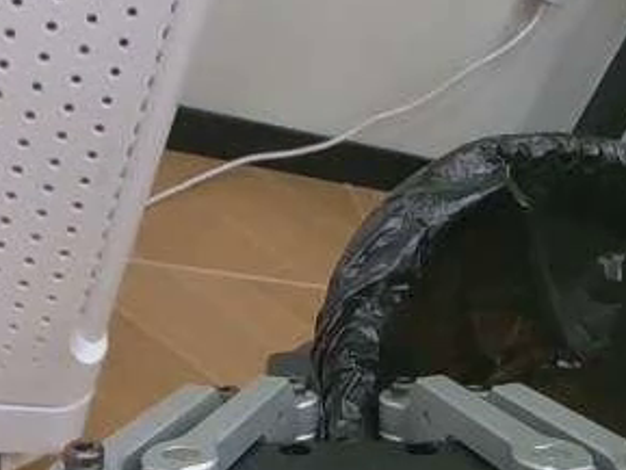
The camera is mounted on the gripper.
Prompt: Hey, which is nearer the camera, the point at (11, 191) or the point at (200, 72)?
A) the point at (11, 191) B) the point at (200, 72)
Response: A) the point at (11, 191)

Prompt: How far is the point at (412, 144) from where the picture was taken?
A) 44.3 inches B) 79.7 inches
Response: A) 44.3 inches

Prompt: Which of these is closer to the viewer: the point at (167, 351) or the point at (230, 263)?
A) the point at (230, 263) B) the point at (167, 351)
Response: B) the point at (167, 351)

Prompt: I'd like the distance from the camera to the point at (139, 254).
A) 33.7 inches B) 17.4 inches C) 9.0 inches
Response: A) 33.7 inches

